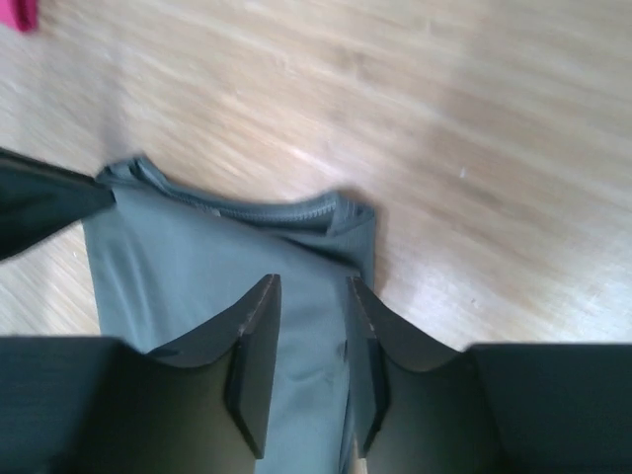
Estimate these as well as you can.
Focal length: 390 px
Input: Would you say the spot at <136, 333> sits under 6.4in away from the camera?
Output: Nope.
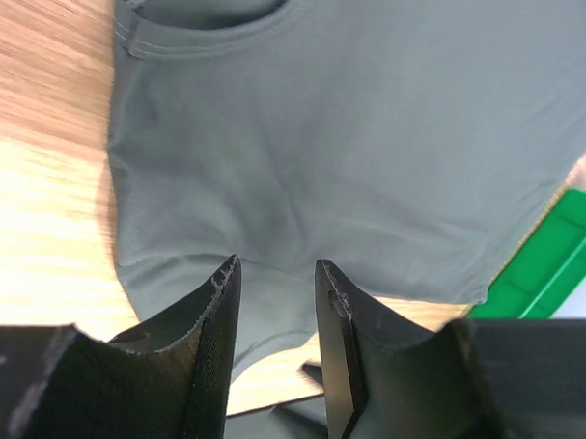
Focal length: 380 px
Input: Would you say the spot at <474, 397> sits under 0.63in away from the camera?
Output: Nope.
